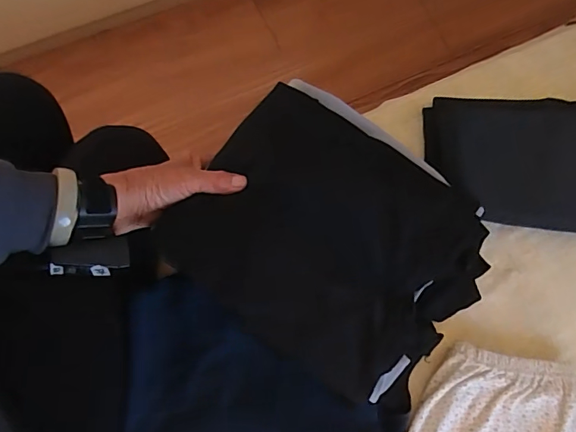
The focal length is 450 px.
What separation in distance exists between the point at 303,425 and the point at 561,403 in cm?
28.5

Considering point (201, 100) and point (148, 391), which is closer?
point (148, 391)

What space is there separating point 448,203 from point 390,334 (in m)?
0.143

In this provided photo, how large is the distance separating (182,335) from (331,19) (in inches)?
40.94

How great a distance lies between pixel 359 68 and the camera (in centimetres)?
125.7

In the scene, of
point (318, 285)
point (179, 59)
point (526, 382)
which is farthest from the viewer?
point (179, 59)

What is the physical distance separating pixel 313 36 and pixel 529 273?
92.1cm

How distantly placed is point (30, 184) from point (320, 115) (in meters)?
0.302

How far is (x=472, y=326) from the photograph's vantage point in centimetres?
53.3

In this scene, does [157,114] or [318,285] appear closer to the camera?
[318,285]

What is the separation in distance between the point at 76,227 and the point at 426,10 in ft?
3.794

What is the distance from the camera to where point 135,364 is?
476mm

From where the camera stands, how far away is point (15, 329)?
0.437 m

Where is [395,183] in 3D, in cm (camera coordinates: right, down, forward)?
(10.8, -3.3, 45.2)

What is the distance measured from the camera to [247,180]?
0.485 m

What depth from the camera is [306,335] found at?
455 mm

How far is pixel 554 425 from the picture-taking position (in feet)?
1.607

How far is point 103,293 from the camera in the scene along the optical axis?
17.96 inches

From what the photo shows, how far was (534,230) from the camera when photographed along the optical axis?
0.568 meters

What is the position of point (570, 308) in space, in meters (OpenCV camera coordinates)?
(0.347, 0.113, 0.548)

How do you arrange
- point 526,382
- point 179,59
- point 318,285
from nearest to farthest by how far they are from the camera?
1. point 318,285
2. point 526,382
3. point 179,59

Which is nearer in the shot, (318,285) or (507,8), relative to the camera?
(318,285)

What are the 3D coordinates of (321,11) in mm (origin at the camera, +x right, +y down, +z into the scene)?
(93, -565, 1239)
